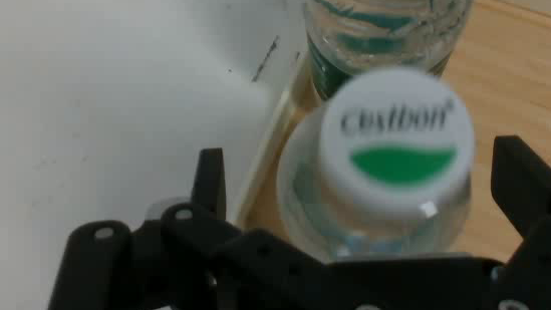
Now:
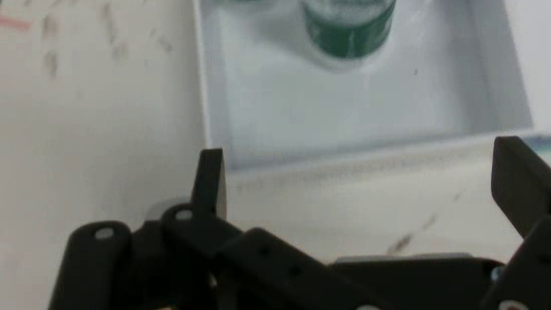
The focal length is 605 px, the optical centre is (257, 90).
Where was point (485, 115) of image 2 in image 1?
out of view
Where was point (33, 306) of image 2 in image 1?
out of view
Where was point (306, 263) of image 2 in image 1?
on the gripper
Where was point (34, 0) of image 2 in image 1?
out of view
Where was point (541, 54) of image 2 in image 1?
out of view
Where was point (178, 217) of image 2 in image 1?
on the gripper
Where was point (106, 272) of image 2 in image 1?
on the gripper
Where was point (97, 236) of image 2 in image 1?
on the gripper
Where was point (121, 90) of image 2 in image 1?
out of view
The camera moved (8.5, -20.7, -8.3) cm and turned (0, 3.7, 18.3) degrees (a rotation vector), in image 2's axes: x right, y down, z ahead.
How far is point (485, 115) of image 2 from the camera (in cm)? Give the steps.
In image 1: out of view, so can't triangulate
Estimated depth ≈ 43.2 cm
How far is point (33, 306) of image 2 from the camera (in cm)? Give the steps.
In image 1: out of view, so can't triangulate
Estimated depth ≈ 44.1 cm
